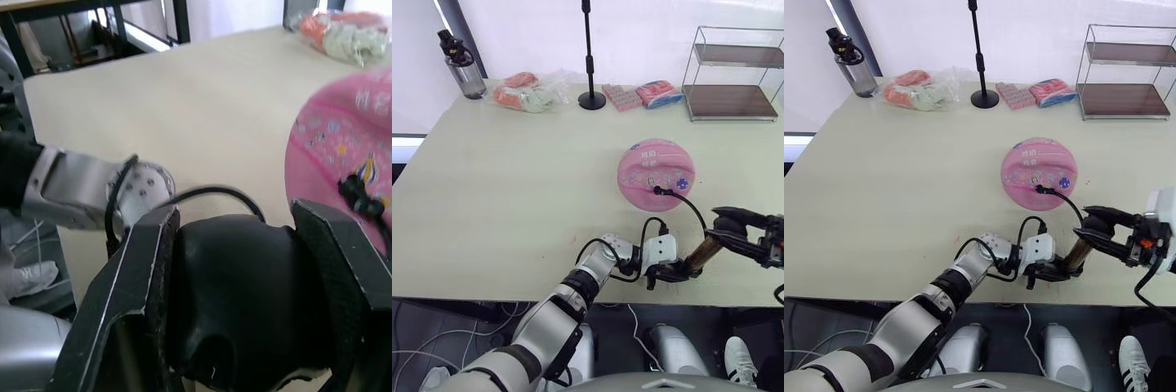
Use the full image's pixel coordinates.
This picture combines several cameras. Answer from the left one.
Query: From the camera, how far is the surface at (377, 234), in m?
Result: 0.227 m.
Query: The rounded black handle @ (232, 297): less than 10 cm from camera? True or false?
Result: True
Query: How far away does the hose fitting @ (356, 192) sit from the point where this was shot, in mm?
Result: It's 239 mm away.
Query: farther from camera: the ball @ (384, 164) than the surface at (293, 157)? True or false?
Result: False
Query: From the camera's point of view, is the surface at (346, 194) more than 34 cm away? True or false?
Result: False
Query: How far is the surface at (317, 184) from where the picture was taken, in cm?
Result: I'd estimate 27.1 cm.
